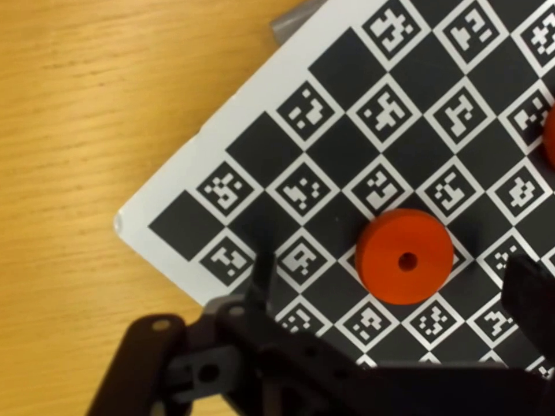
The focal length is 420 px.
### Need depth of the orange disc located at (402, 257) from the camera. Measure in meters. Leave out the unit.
0.159

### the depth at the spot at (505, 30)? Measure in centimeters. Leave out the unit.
14.2

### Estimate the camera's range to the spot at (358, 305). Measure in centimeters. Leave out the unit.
17.0

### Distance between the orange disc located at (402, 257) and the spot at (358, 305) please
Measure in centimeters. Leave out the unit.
2.8

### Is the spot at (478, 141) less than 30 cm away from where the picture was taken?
yes

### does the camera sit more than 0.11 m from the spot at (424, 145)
yes

